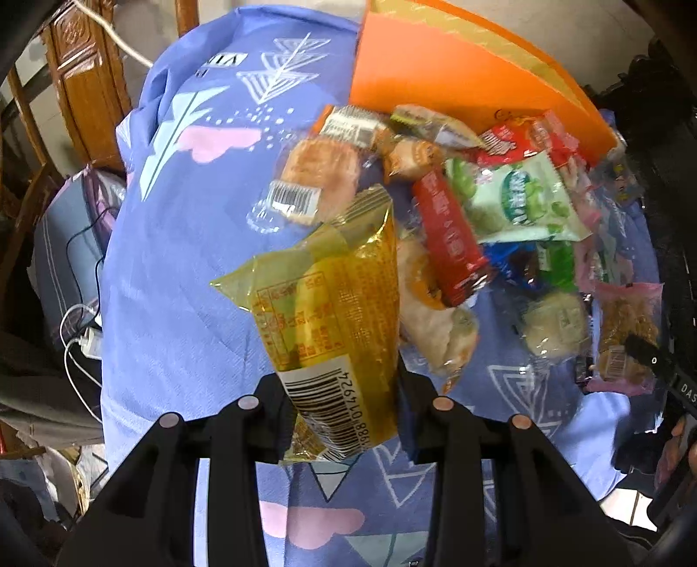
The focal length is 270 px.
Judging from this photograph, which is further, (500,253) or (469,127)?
(469,127)

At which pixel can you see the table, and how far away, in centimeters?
(174, 271), 18.0 centimeters

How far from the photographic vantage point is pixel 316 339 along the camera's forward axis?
7.8 centimetres

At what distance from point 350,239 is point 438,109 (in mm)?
244

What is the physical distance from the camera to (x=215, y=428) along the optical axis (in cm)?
6.2

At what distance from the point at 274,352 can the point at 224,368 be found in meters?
0.116

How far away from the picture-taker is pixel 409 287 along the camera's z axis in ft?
0.482

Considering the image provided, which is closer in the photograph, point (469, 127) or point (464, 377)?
point (464, 377)

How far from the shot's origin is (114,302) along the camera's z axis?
0.550 feet

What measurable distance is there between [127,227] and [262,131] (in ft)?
0.534

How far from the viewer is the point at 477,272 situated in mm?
131

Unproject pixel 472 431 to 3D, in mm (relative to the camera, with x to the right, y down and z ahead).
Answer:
(36, 41, 62)

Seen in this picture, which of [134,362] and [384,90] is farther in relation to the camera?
[384,90]

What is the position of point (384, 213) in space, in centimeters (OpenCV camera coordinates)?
(1.3, -2.4, 8.4)

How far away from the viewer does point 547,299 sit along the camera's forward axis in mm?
178

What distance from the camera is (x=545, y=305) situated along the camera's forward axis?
0.587 feet

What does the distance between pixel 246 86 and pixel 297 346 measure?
321mm

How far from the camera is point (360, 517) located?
15.0 centimetres
